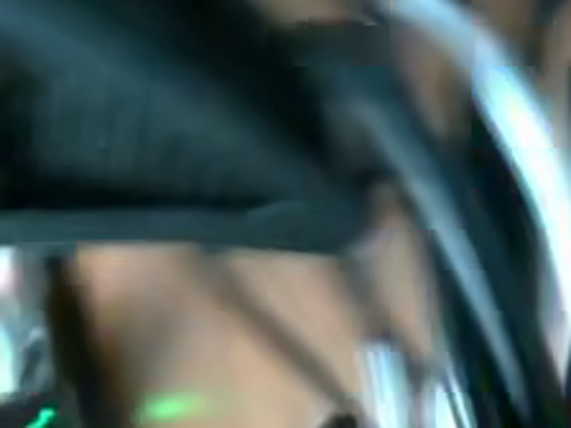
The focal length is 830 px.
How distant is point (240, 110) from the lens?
0.411 feet

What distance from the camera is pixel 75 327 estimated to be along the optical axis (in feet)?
1.936

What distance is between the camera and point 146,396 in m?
0.505

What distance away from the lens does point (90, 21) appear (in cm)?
11.9

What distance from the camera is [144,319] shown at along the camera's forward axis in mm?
517

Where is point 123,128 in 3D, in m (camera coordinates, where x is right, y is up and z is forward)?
(-0.022, 0.012, 0.124)

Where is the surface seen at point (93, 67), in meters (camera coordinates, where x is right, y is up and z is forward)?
(-0.025, 0.020, 0.119)

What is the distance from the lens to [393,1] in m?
0.311

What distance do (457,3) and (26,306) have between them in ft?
1.410

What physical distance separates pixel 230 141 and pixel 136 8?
0.023 m

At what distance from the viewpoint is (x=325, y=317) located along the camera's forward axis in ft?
1.136

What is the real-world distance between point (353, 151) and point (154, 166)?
0.098 feet

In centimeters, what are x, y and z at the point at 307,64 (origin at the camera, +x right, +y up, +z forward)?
(0.4, 2.4, 13.5)

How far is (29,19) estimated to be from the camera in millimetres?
115

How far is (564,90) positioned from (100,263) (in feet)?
1.348

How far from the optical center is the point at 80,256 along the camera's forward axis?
62.8cm
